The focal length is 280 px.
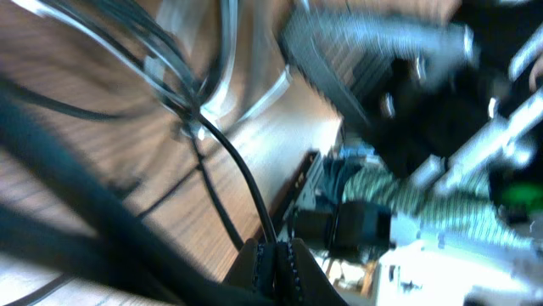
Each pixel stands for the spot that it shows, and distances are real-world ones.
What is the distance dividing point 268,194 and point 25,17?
0.34 metres

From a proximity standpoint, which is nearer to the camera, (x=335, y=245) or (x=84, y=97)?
(x=84, y=97)

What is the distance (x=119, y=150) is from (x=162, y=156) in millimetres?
42

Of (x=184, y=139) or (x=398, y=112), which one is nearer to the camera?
(x=398, y=112)

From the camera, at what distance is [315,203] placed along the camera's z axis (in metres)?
0.53

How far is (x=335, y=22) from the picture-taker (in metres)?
0.11

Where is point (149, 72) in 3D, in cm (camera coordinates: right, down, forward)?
(-10.8, -7.0, 23.9)

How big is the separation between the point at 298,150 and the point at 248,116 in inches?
7.27

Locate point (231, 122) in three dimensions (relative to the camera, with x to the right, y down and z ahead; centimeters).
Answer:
(-5.3, -3.8, 34.6)

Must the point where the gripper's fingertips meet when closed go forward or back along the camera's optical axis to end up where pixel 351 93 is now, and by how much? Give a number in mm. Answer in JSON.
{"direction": "forward", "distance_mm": 40}

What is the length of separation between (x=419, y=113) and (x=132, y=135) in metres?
0.21

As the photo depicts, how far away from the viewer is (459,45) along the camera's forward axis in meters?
0.11

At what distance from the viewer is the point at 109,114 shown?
0.21m

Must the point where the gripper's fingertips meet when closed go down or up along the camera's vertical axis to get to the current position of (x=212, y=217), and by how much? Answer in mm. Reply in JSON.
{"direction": "down", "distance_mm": 38}

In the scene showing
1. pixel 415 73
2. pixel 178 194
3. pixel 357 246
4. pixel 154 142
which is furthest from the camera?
pixel 357 246

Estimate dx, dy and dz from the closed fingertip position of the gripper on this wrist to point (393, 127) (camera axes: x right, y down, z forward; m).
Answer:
(0.060, -0.047, 0.040)

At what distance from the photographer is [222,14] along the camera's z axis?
330mm

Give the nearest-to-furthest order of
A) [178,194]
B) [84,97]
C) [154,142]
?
[84,97] → [154,142] → [178,194]

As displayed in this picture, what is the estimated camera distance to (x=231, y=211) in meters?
0.34

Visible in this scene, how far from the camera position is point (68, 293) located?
0.594 ft

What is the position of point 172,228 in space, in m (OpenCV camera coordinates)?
(-0.096, 0.071, 0.262)

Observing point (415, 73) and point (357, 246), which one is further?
point (357, 246)

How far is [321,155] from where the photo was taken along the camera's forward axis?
0.67m

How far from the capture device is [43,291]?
169 mm

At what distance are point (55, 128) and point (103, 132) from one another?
31 mm

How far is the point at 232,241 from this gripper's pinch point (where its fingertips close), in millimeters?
267

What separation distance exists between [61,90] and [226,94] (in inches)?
7.13
